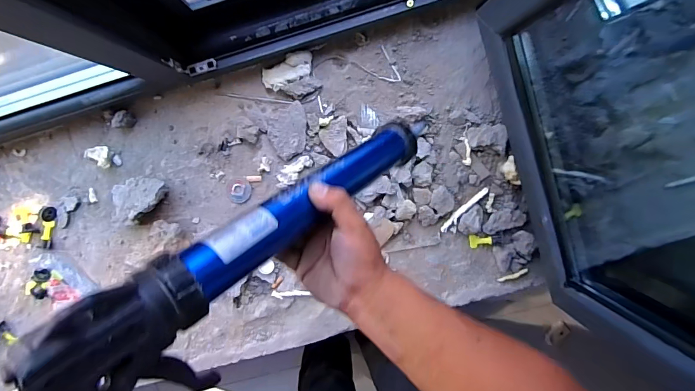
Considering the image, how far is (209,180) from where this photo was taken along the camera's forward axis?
76.1 cm

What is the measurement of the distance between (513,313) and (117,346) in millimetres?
1364

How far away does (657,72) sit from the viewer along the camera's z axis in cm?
73.4

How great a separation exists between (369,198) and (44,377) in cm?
58.9

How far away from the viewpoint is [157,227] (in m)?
0.731

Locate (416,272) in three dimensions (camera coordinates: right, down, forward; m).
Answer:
(0.136, 0.155, 0.792)

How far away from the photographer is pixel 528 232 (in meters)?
0.762

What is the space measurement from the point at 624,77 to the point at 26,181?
1.155 meters

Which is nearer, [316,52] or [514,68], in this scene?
[514,68]

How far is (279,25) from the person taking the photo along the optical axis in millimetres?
667

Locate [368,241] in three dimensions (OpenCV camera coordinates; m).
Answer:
(0.019, 0.046, 0.389)

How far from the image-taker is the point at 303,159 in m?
0.753

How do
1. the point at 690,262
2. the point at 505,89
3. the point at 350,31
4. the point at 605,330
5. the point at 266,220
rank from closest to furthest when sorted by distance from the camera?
the point at 266,220 → the point at 605,330 → the point at 505,89 → the point at 350,31 → the point at 690,262

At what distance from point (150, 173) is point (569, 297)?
79.6cm

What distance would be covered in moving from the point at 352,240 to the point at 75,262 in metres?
0.699

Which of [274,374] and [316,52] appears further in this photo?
[274,374]

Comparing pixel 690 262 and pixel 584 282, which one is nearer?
pixel 584 282

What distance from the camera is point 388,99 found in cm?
75.0

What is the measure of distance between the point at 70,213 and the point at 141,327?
651 mm

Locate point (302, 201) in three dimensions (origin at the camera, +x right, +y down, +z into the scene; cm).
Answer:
(-4.7, 0.6, 39.1)

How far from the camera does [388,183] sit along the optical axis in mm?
746

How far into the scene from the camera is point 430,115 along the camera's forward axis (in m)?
0.749

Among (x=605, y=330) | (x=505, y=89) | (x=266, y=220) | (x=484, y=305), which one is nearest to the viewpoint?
(x=266, y=220)
